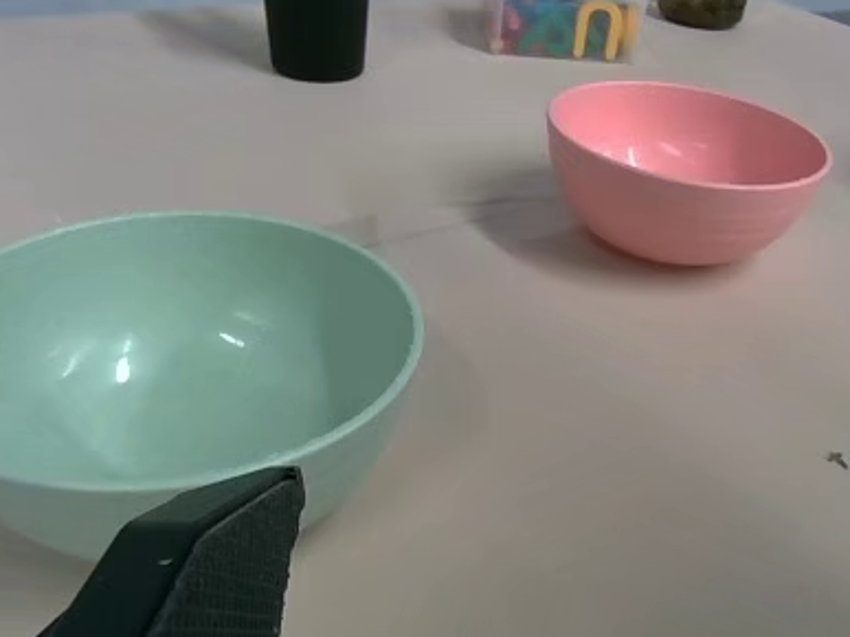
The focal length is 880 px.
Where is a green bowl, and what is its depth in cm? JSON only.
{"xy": [115, 365], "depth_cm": 27.7}
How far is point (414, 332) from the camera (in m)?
0.236
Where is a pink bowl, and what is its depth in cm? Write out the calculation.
Position in the image: (725, 194)
Opposite edges: (550, 149), (809, 201)
Size in pixels = √((809 - 550)² + (201 - 149)²) = 264 px
Physical size ≈ 11.2 cm
Depth = focal length · physical size / size in pixels = 880 · 11.2 / 264 = 37.3 cm
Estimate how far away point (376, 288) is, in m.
0.261
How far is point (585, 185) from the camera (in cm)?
37.4
